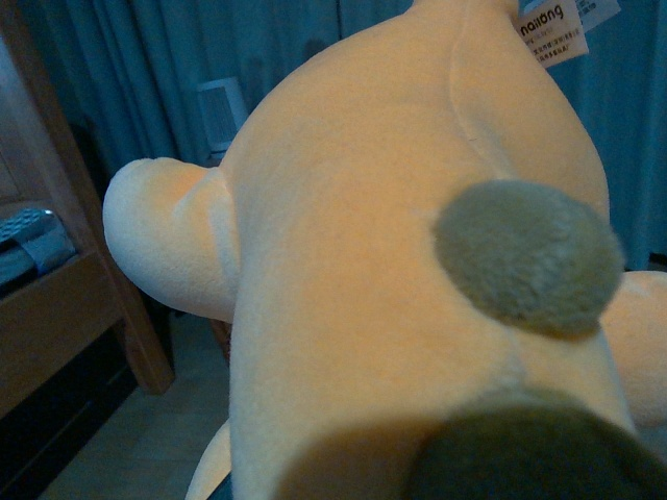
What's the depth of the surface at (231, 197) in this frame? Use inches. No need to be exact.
~4 in

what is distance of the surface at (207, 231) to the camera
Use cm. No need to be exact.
~11 cm

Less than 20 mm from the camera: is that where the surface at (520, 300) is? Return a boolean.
false

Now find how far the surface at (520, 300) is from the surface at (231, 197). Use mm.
~71 mm

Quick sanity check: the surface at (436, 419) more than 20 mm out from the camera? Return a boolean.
true

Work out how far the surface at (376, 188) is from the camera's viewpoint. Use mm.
~66 mm

